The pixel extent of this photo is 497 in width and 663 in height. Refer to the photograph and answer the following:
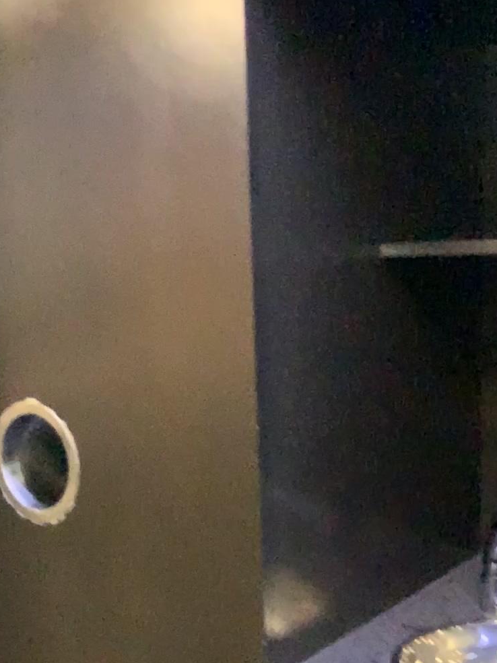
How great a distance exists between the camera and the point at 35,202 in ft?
4.99

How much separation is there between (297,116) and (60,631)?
82 centimetres

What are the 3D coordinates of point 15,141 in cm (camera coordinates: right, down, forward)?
(-33, -27, 153)

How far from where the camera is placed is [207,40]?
132cm

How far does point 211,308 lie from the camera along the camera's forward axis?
4.45 ft

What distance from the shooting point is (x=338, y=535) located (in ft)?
4.88

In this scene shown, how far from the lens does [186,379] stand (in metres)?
1.39

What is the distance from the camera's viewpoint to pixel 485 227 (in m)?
1.81

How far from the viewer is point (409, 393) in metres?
1.66

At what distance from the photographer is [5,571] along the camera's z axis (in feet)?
5.38

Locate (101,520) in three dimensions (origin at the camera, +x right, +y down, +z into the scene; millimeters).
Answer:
(-209, 268, 1509)

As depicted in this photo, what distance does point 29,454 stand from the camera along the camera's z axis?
64.6 inches

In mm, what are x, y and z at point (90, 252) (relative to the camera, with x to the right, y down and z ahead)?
(-214, -106, 1470)
